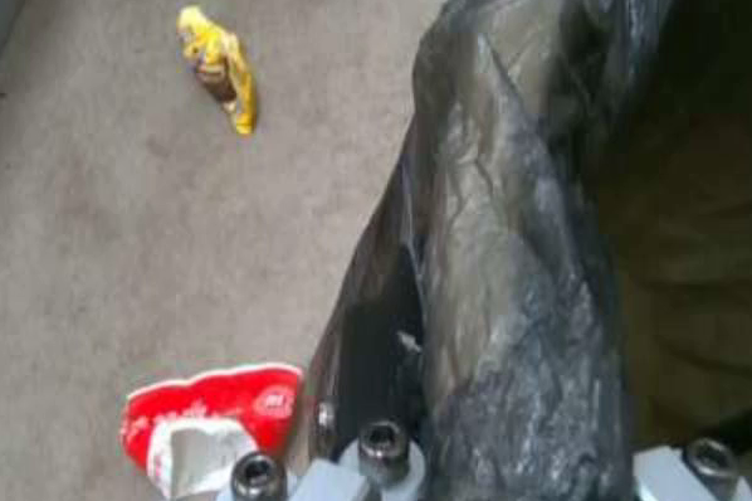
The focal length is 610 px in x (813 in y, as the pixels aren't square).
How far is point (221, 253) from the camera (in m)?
0.652
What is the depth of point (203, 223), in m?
0.672
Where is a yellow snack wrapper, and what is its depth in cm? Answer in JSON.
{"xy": [213, 49], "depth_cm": 76.3}
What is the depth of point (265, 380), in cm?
54.5
